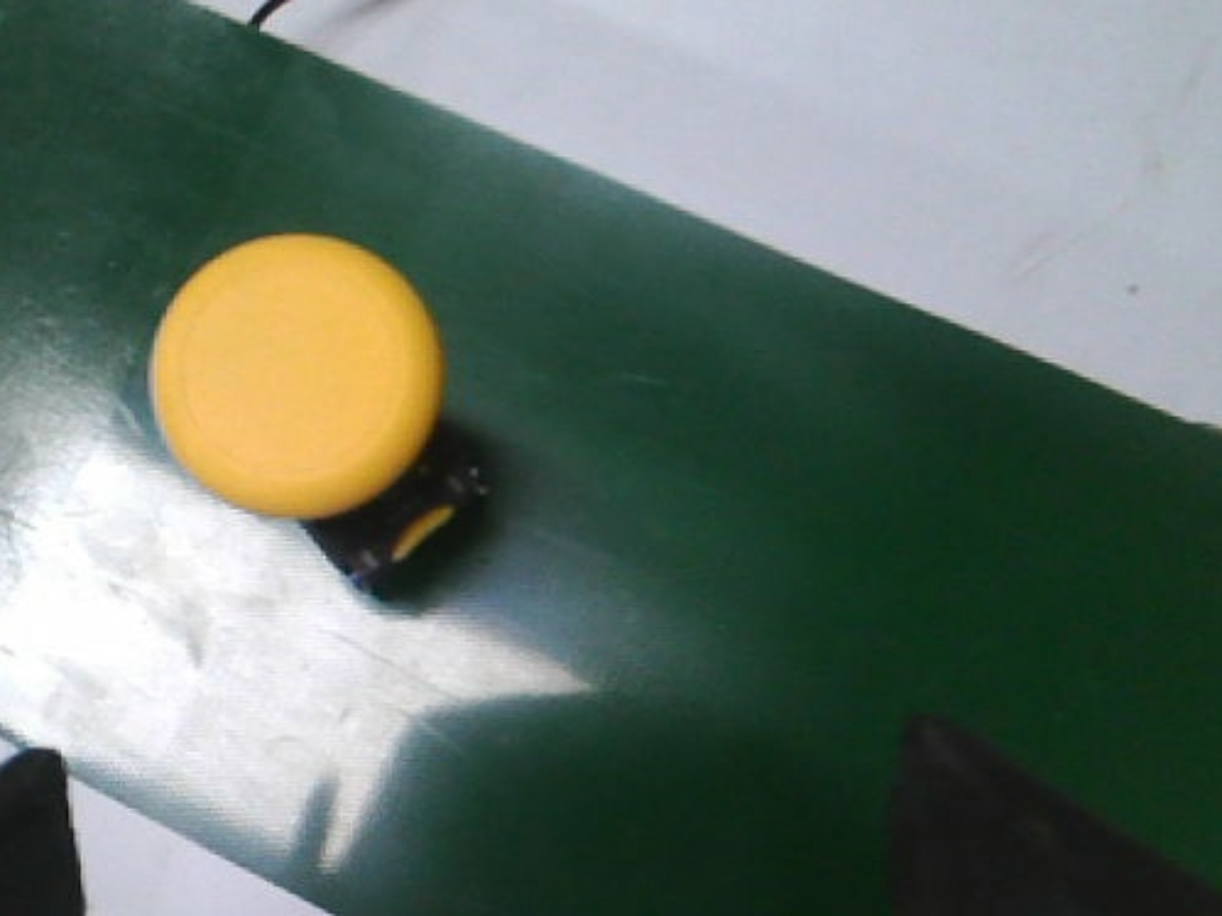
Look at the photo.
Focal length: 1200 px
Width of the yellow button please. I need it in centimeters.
3.8
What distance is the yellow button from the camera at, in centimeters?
15.6
